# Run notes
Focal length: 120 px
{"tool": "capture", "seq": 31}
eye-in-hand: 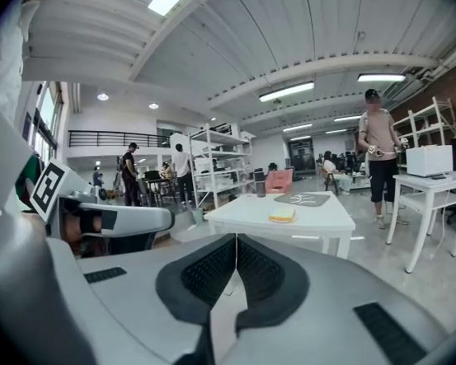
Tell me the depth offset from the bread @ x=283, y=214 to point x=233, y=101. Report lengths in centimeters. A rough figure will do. About 254 centimetres
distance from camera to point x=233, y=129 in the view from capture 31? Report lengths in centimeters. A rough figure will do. About 425 centimetres
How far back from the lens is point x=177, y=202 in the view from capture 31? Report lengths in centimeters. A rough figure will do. About 355 centimetres
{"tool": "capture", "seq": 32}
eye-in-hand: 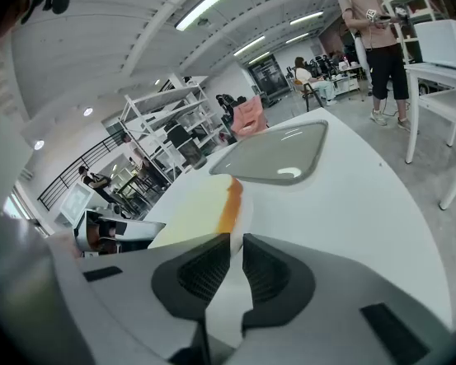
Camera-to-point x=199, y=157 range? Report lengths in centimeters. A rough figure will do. About 58 centimetres
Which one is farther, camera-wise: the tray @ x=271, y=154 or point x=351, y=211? The tray @ x=271, y=154
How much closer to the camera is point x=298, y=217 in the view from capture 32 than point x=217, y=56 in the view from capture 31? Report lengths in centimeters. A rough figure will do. 136 centimetres
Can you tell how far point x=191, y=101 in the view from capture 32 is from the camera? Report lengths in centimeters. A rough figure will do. About 308 centimetres
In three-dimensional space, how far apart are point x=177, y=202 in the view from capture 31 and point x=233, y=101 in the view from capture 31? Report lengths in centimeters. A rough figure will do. About 335 centimetres
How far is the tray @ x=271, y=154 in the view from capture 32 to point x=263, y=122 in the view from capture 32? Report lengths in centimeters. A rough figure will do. About 200 centimetres
